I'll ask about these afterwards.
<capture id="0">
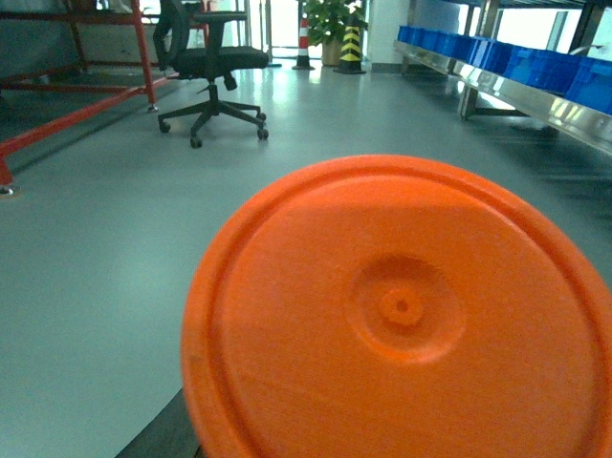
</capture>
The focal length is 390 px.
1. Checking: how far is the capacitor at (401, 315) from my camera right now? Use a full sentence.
The capacitor at (401, 315) lies at roughly 0.078 m from the camera.
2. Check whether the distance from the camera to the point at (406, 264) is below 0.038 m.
No
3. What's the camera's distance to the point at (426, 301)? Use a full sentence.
The range from the camera to the point at (426, 301) is 0.081 m.
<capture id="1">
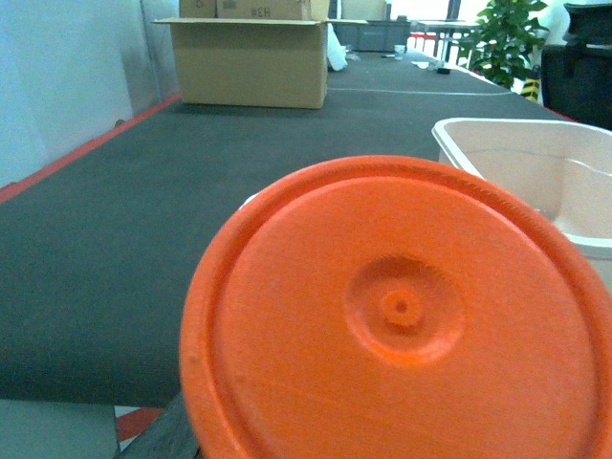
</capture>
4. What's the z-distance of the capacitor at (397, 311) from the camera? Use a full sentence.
The z-distance from the camera to the capacitor at (397, 311) is 0.072 m.
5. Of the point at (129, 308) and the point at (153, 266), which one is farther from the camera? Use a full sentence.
As for the point at (153, 266) and the point at (129, 308), the farther away is the point at (153, 266).
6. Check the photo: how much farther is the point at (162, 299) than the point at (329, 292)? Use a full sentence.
Along the optical axis, the point at (162, 299) is offset behind the point at (329, 292) by 0.364 m.
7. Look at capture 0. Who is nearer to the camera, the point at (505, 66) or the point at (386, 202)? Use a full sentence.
Weighing the point at (505, 66) against the point at (386, 202) for camera distance, the nearer is the point at (386, 202).
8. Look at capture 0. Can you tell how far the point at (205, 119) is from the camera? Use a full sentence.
In camera coordinates, the point at (205, 119) has a depth of 2.108 m.
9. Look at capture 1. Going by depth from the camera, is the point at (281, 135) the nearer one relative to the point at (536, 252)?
No
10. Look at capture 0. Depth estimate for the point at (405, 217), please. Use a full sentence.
Looking through the camera, the point at (405, 217) is about 0.085 m away.
